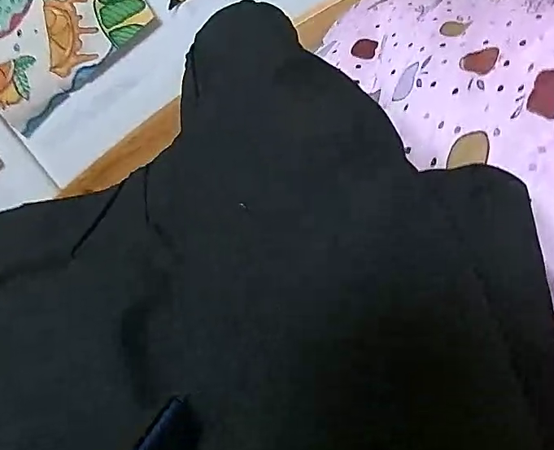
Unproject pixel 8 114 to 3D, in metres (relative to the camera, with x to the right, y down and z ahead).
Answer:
(-0.377, -0.152, 0.612)

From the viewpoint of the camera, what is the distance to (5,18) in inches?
21.42

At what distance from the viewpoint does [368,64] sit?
0.722 feet

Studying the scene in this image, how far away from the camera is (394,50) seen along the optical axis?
21.1 cm

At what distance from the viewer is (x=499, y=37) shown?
0.526 ft

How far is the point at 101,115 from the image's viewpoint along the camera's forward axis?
60.7 cm

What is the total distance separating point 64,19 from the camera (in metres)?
0.544

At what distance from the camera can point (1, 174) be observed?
2.174 feet

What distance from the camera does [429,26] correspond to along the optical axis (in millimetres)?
205

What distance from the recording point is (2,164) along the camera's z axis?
65.4cm
